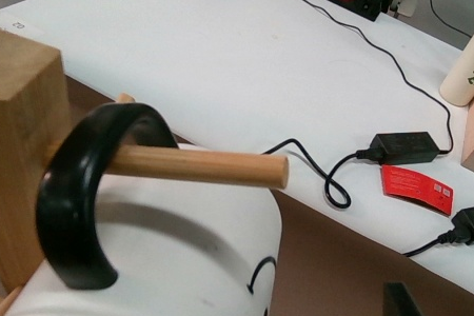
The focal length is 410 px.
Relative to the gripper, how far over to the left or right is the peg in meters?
0.017 m left
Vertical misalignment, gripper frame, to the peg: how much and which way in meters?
0.058 m up
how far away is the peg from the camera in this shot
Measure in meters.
0.120 m
